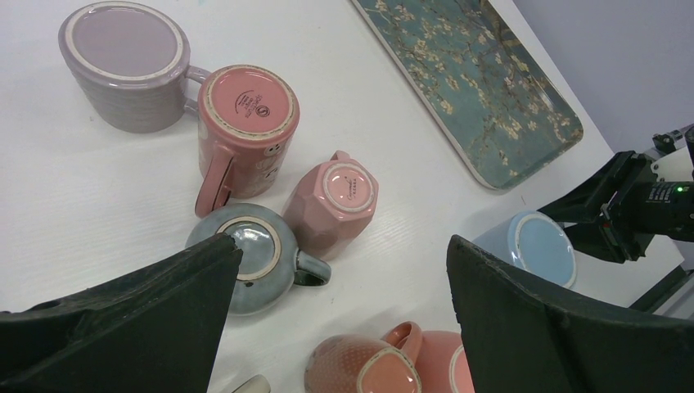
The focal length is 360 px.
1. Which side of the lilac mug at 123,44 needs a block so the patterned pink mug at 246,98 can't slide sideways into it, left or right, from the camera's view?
Right.
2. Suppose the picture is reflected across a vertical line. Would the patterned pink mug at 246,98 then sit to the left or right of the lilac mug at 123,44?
Left.
